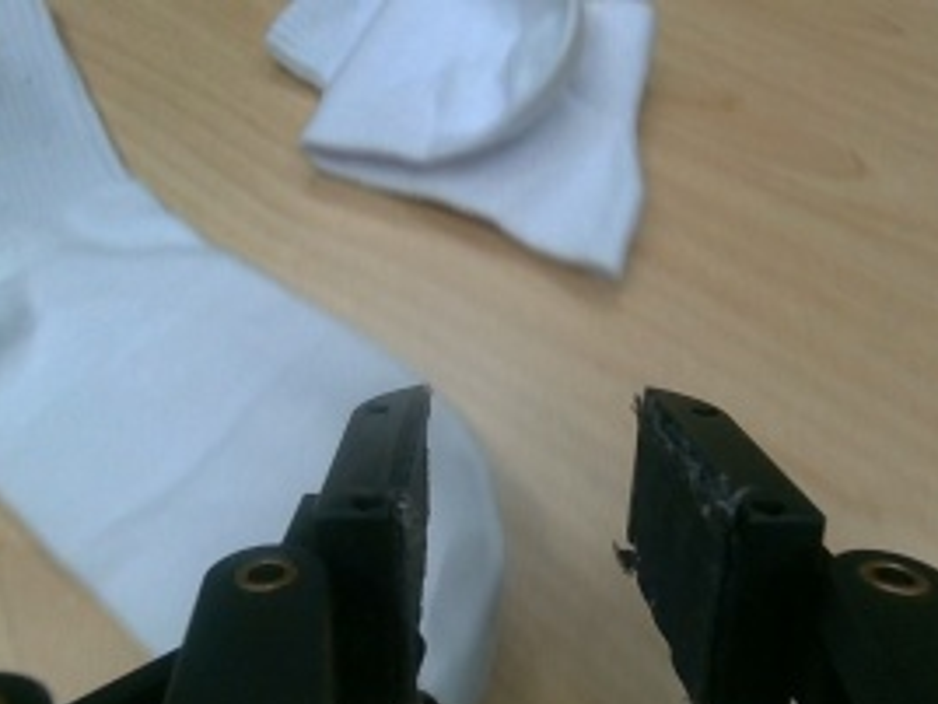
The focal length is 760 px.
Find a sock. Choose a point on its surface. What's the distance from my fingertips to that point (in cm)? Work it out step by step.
Where the fingertips would meet: at (517, 464), depth ≈ 11.2 cm
Sock: at (477, 113), depth ≈ 20.6 cm
Forward = object depth − fingertip depth = 20.6 − 11.2 = 9.4 cm
Right of the fingertips ≈ -0.3 cm
Down from the fingertips ≈ -8.9 cm
Total distance = √(forward² + right² + down²) = √(9.4² + (-0.3)² + (-8.9)²) = 12.9 cm
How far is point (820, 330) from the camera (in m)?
0.19
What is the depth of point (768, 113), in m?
0.23
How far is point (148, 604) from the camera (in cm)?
16.0
